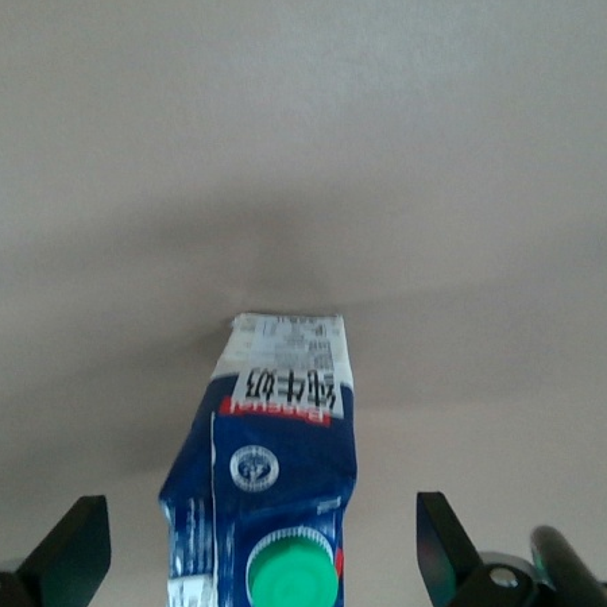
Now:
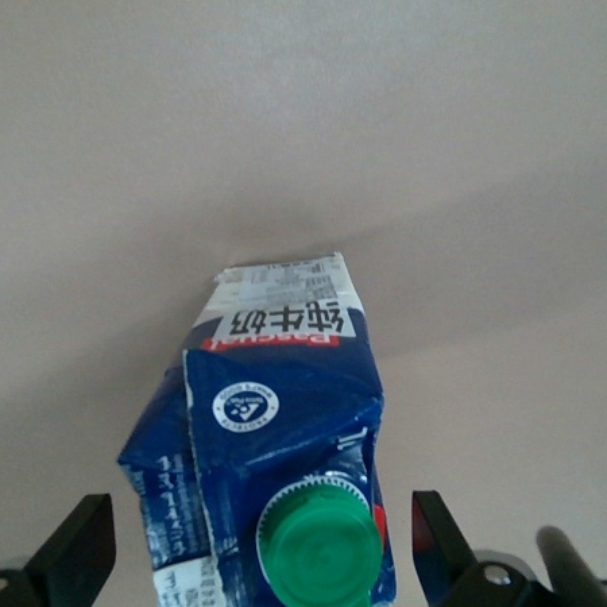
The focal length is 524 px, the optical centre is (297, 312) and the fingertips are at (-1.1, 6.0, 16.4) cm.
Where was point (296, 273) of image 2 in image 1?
[301, 332]
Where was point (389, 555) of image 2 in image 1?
[341, 592]
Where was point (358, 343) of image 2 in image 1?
[344, 423]
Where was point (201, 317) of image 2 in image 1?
[219, 366]
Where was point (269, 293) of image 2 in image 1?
[277, 351]
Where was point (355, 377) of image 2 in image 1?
[338, 455]
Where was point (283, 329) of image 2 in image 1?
[288, 400]
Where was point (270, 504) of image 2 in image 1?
[261, 546]
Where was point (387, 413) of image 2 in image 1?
[368, 468]
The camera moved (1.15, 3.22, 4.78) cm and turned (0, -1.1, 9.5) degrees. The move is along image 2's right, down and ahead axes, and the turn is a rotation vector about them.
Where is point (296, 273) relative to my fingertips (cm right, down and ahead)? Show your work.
Match in image 1: (301, 332)
Lens distortion: small
Without the rotation = (301, 332) rotated by (0, 1.1, -9.5) degrees = (314, 330)
Shift in y = 330 - 273 = 57 px
Pixels from centre = 330 - 312 = 18 px
Depth = (focal length * move down - pixels from centre * move ahead) / shift = (524 * 3.22 - 18 * 4.78) / 57 = (1687.28 - 86.04) / 57 = 1601.24 / 57 = 28.1 cm
Right of the camera = (x - centre x) * depth / focal length = (296 - 297) * 28.1 / 524 = -0.1 cm
Down from the camera = (y - centre y) * depth / focal length = (273 - 312) * 28.1 / 524 = -2.1 cm
Offset = (right, down, depth) - fingertips = (-0.1, -2.1, 28.1) - (-1.1, 6.0, 16.4) = (1.0, -8.1, 11.7) cm
Between the fingers? no
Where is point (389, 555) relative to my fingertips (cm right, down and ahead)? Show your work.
Match in image 1: (341, 592)
Lens distortion: small
Without the rotation = (341, 592) rotated by (0, 1.1, -9.5) degrees = (397, 581)
Shift in y = 581 - 555 = 26 px
Pixels from centre = 581 - 312 = 269 px
Depth = (focal length * move down - pixels from centre * move ahead) / shift = (524 * 3.22 - 269 * 4.78) / 26 = (1687.28 - 1285.82) / 26 = 401.46 / 26 = 15.4 cm
Right of the camera = (x - centre x) * depth / focal length = (389 - 297) * 15.4 / 524 = 2.7 cm
Down from the camera = (y - centre y) * depth / focal length = (555 - 312) * 15.4 / 524 = 7.1 cm
Offset = (right, down, depth) - fingertips = (2.7, 7.1, 15.4) - (-1.1, 6.0, 16.4) = (3.8, 1.1, -1.0) cm
Between the fingers? maybe
